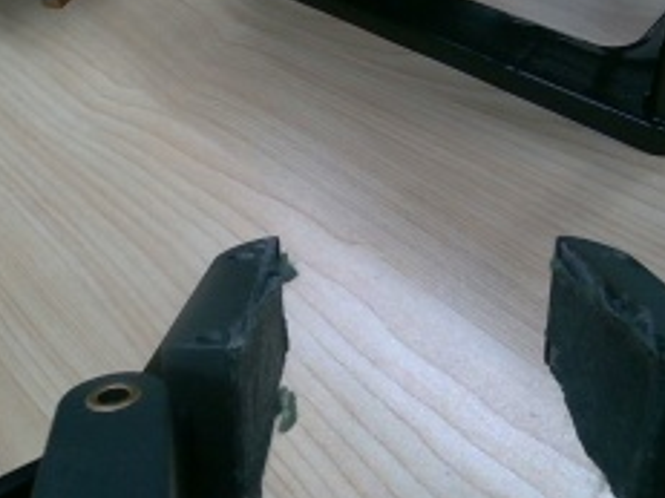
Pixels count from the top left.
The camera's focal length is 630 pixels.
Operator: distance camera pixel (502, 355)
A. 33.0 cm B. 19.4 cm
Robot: B
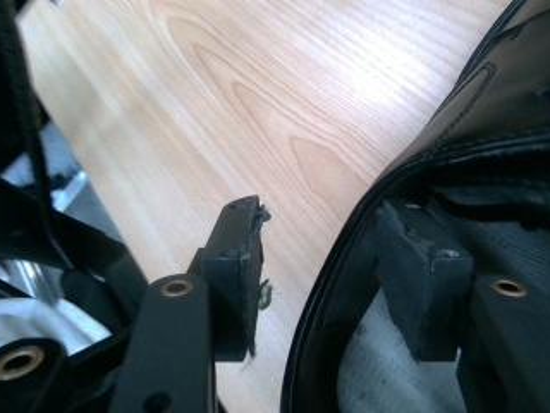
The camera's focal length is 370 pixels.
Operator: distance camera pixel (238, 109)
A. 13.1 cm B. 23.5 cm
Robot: B
